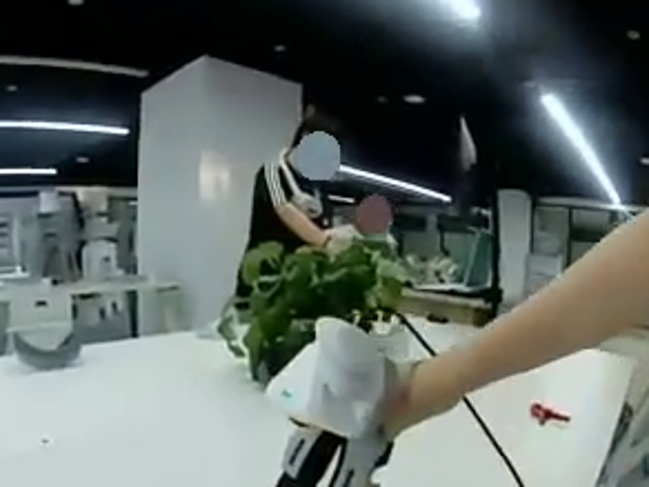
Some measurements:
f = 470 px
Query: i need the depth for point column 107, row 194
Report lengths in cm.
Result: Approximately 419.6 centimetres.
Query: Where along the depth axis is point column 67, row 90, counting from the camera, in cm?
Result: 348.4 centimetres from the camera.
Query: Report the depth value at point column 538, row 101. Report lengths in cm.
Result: 335.2 centimetres from the camera.
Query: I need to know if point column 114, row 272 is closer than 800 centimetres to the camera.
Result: yes
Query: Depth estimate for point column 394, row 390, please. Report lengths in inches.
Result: 13.0 inches from the camera.
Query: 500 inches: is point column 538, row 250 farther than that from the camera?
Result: no
